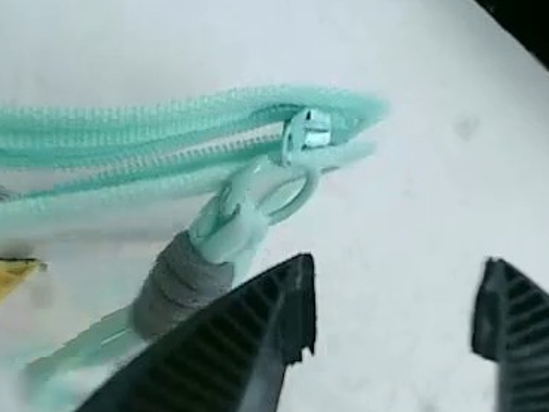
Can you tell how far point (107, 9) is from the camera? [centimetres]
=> 41.0 cm
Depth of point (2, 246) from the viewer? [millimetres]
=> 333 mm
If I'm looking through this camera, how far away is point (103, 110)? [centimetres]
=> 38.1 cm
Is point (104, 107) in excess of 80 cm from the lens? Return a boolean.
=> False
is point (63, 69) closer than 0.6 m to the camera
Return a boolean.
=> True
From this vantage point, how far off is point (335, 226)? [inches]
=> 15.1 in
